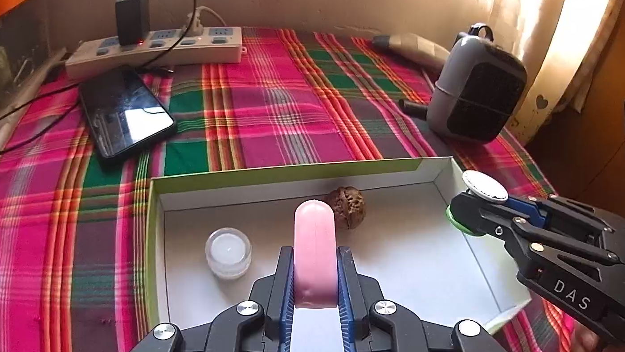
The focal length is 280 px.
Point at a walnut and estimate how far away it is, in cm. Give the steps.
Position in the image: (348, 202)
Edge pixels: (339, 187), (356, 227)
Span in pixels = sqrt((356 - 339)^2 + (227 - 187)^2) = 43 px
Real span ≈ 3.0 cm
Distance from the camera = focal length * real span / span in pixels = 280 * 3.0 / 43 = 19.5 cm
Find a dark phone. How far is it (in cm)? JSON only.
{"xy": [127, 120], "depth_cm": 20.3}
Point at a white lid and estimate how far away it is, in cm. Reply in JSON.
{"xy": [229, 251], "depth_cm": 14.7}
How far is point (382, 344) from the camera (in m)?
0.067
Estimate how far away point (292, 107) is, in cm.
27.0
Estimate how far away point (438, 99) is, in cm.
28.0
